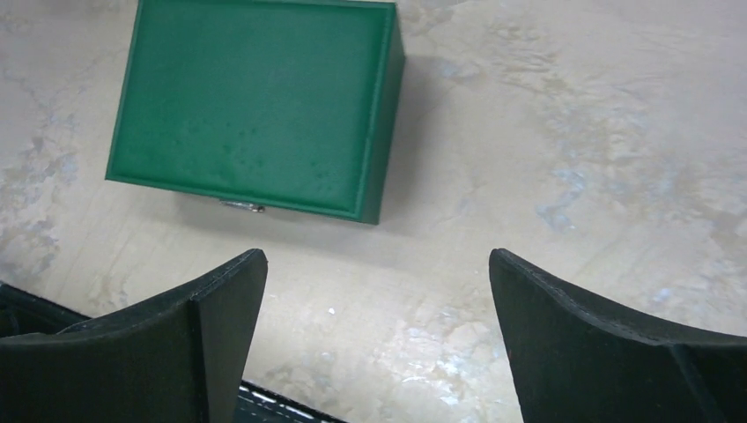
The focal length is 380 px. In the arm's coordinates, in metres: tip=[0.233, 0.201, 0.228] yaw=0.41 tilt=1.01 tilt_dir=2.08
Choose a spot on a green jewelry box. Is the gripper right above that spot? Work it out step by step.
Green jewelry box: pixel (262, 78)
Spot straight below the gripper: (416, 258)
Gap right in the image ≈ -0.113 m
Gap up in the image ≈ 0.144 m
Image right, in the arm's axes = (cos(yaw), sin(yaw)) = (cos(0.41), sin(0.41)) = (0.917, 0.399)
Image up, in the arm's axes = (-sin(yaw), cos(yaw)) = (-0.399, 0.917)
Move = gap right × image right + gap up × image up = -0.113 × (0.917, 0.399) + 0.144 × (-0.399, 0.917) = (-0.161, 0.087) m
New position = tip + move = (0.233, 0.201) + (-0.161, 0.087) = (0.072, 0.288) m
Length of the move = √((-0.161)² + 0.087²) = 0.183 m
Lined up (within 0.02 m)? 0.183 ≥ 0.02, so no
